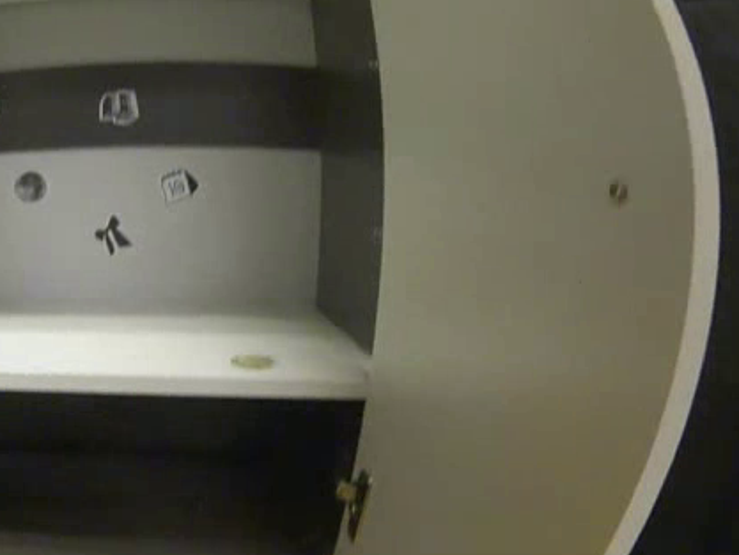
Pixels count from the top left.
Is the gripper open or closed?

It can't be told, because no gripper fingers are clearly visible in the photo.

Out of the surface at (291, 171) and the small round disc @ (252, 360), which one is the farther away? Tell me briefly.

the surface at (291, 171)

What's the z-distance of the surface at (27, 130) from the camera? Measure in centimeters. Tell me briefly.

Approximately 57.9 cm.

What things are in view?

An open cabinet with a pale door, a white shelf holding a flat yellowish round object, a metal hinge or latch, and four small stickers or magnets on the back.

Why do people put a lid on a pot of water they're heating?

The lid keeps heat in, so the water boils sooner and uses less energy.

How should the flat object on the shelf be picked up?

Slide it gently to the shelf's front edge, then pinch it by its thin rim.

